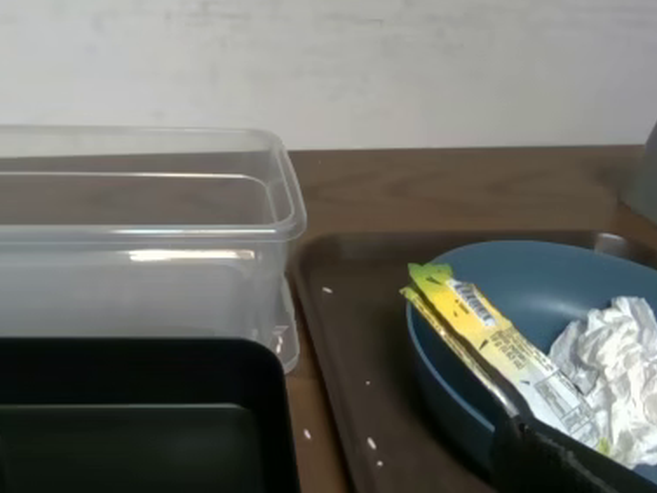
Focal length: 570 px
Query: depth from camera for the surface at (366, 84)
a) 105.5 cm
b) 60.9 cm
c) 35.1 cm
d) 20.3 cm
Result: b
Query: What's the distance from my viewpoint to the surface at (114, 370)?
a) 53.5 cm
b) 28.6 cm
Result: b
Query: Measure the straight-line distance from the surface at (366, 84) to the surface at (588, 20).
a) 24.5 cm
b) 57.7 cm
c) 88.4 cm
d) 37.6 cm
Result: a
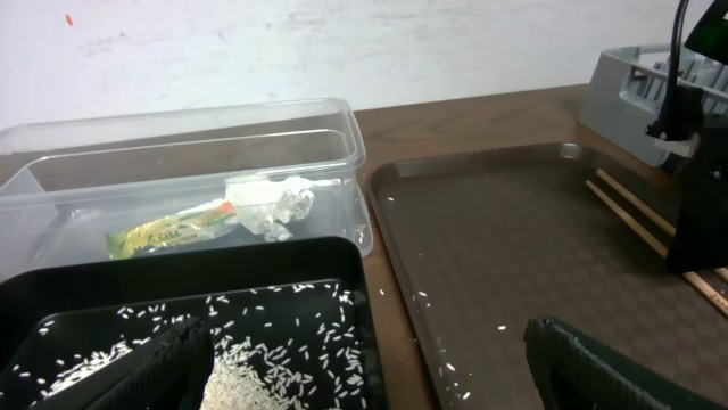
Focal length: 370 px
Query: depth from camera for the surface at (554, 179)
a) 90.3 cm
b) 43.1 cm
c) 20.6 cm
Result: b
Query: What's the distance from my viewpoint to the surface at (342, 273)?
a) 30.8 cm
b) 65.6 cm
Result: a
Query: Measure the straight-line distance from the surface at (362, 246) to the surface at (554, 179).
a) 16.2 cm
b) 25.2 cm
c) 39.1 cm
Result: b
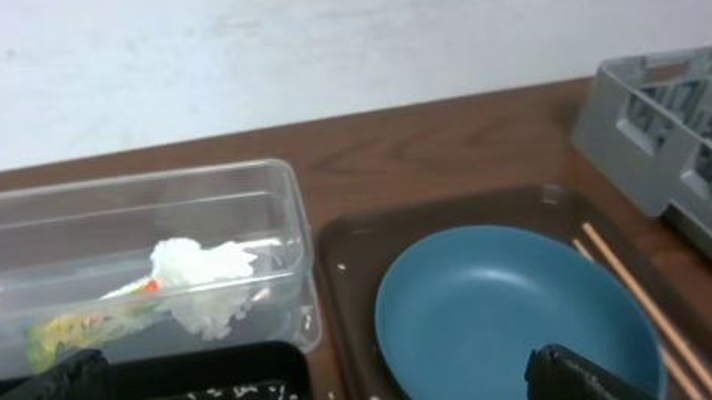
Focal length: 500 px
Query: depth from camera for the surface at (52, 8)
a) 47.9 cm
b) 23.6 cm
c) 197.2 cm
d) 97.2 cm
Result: a
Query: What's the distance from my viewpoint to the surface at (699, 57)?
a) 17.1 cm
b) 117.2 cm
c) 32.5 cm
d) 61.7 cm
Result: d
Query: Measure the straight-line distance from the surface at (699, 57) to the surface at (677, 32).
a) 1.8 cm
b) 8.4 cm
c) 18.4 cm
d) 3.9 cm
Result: c
